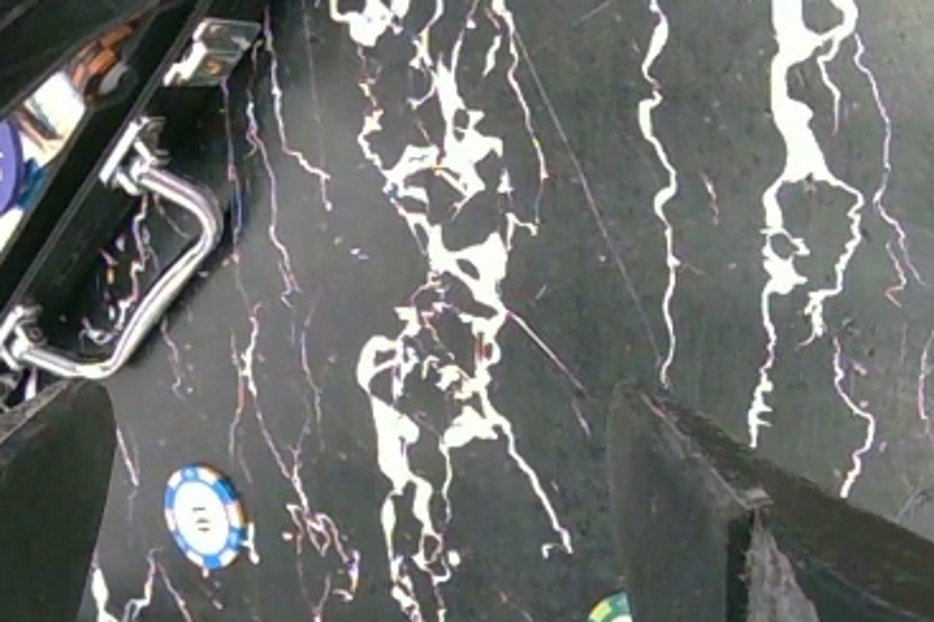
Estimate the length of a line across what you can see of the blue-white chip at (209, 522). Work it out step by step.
Real size ≈ 3.8 cm
Endpoints: (183, 471), (229, 562)
Size in pixels = √((229 − 183)² + (562 − 471)²) = 102 px
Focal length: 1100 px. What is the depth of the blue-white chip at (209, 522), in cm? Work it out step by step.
Depth = focal length × real size ÷ size in pixels = 1100 × 3.8 ÷ 102 = 41.0 cm
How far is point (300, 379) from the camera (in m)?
0.379
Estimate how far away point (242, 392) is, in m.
0.397
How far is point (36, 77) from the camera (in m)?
0.295
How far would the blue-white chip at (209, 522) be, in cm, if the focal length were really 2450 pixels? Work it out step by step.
Depth = focal length × real size ÷ size in pixels = 2450 × 3.8 ÷ 102 = 91.3 cm
